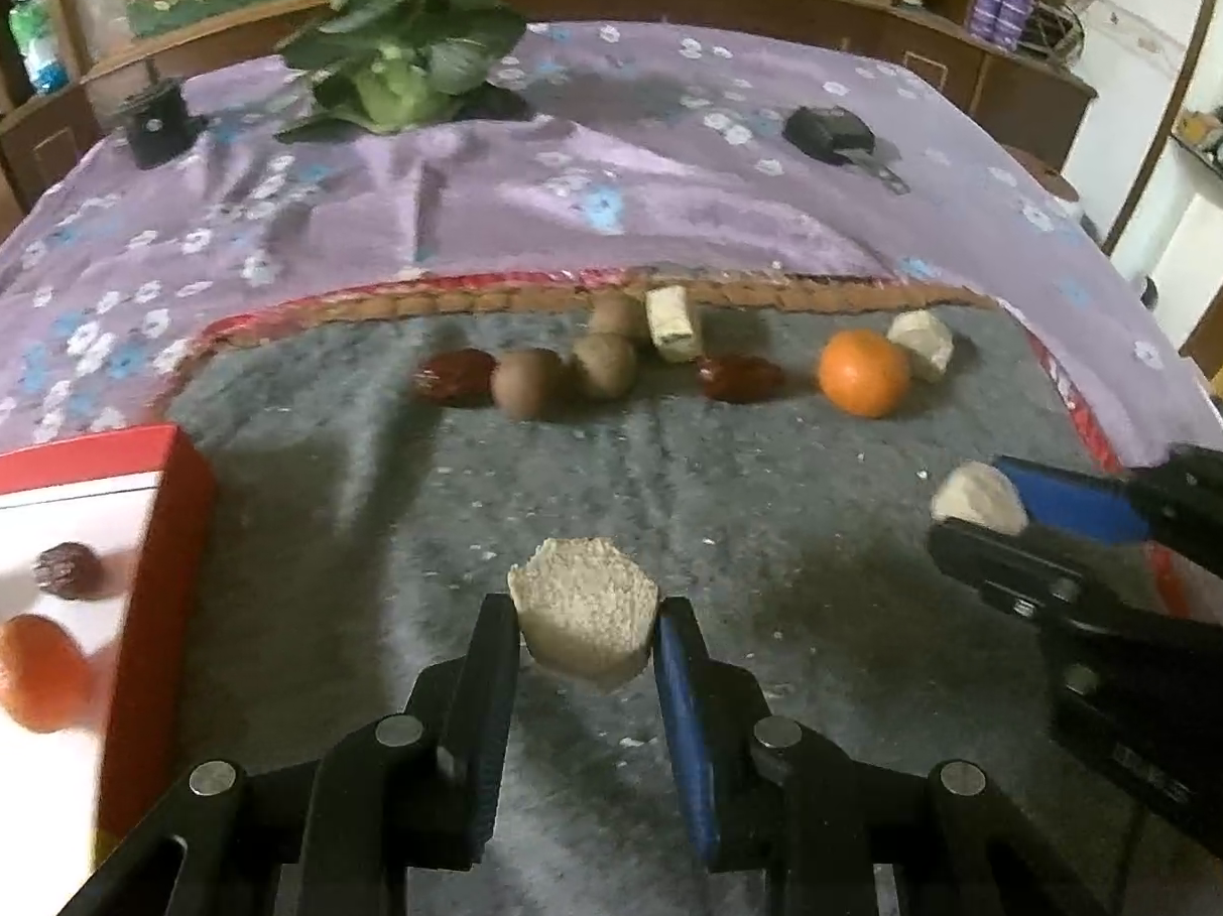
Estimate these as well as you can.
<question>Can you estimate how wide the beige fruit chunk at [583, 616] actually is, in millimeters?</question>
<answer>Probably around 27 millimeters.</answer>
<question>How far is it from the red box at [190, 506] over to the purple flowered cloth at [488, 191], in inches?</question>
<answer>I get 8.6 inches.</answer>
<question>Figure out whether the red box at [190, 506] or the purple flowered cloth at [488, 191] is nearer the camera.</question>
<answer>Should be the red box.</answer>
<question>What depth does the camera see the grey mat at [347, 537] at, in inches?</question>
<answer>About 6.9 inches from the camera.</answer>
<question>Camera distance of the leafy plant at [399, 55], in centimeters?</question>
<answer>I'd estimate 30.4 centimeters.</answer>
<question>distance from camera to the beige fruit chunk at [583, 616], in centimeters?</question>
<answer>The depth is 11.3 centimeters.</answer>
